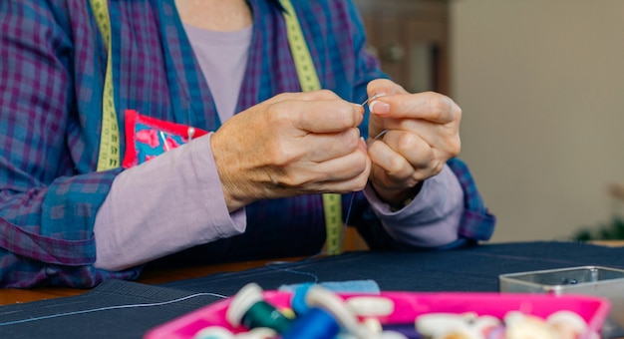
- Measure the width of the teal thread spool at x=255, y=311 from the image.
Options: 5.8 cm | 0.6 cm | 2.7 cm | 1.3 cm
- 2.7 cm
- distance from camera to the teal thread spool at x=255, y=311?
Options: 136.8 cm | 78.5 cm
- 78.5 cm
